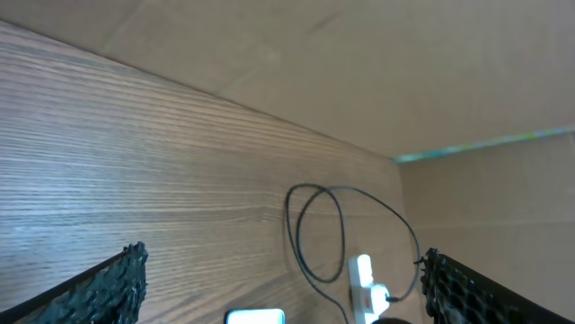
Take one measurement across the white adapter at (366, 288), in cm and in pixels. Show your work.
Physical span ≈ 6.8 cm
Endpoints: (351, 290), (386, 287)
Span in pixels = √((386 - 351)² + (290 - 287)²) = 35 px
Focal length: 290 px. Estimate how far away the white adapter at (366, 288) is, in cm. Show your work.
Depth = focal length × physical span / span in pixels = 290 × 6.8 / 35 = 56.3 cm
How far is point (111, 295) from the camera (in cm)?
7.9
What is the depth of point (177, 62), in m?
0.322
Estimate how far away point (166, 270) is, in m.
0.310
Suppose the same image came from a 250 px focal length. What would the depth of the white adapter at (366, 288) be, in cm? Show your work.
Depth = focal length × physical span / span in pixels = 250 × 6.8 / 35 = 48.6 cm
